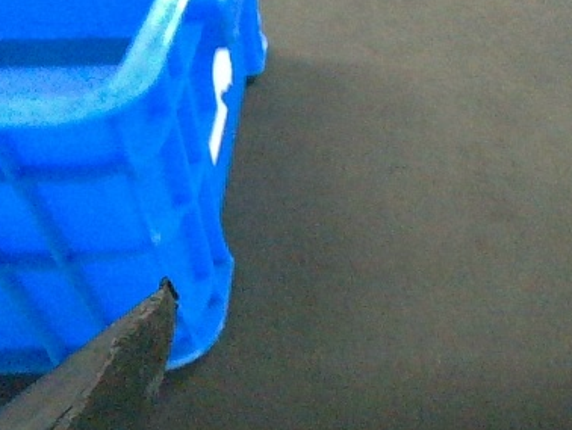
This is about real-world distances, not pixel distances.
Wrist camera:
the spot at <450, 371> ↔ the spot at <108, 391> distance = 255 millimetres.
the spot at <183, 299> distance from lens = 295 millimetres.
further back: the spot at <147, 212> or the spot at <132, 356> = The spot at <147, 212>.
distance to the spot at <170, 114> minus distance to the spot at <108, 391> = 151 millimetres.
